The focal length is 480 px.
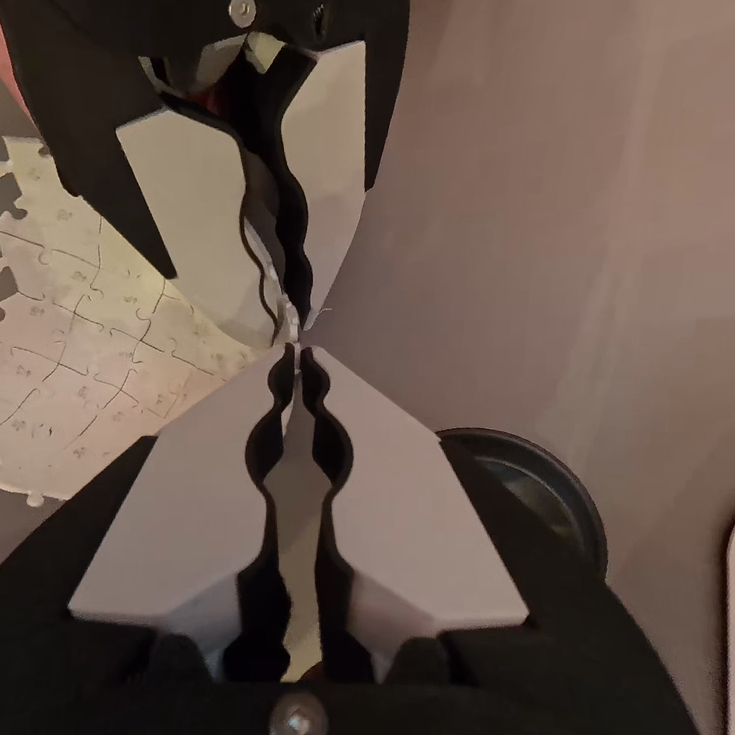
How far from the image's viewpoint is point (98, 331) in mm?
191

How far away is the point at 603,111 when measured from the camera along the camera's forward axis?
19.6 cm

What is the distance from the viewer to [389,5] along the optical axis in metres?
0.124

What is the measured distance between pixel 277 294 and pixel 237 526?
3.97 inches

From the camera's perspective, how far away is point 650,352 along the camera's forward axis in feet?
0.623

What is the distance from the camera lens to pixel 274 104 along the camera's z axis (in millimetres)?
121

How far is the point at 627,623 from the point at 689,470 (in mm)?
141

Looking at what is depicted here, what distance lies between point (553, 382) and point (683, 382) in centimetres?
4.1

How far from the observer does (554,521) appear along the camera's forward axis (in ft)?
0.584

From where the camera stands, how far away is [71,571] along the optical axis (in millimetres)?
61

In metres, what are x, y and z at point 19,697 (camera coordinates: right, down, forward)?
(-0.040, 0.038, 0.047)

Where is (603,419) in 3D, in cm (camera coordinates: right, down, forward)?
(8.3, 2.0, 19.1)

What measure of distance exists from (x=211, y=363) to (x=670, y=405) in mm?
174

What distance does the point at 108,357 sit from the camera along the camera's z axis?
0.625 ft

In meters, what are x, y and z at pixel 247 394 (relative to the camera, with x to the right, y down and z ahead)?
(-0.028, 0.006, 0.105)

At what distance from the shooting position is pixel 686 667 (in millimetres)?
183
